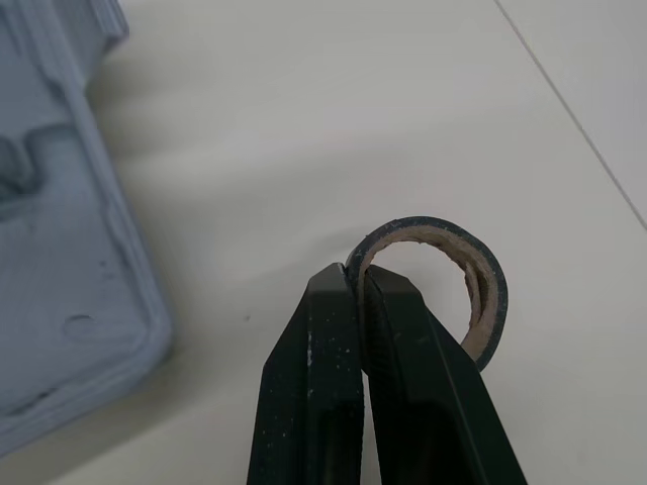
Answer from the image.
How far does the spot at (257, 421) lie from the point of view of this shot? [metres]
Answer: 0.06 m
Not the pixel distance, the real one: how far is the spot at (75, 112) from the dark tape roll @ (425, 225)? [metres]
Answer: 0.10 m
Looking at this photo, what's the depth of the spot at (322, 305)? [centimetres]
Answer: 7 cm
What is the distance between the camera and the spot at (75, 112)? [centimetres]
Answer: 11 cm
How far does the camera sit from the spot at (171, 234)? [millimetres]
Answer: 121 mm
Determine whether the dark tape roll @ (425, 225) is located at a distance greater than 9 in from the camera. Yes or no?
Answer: No
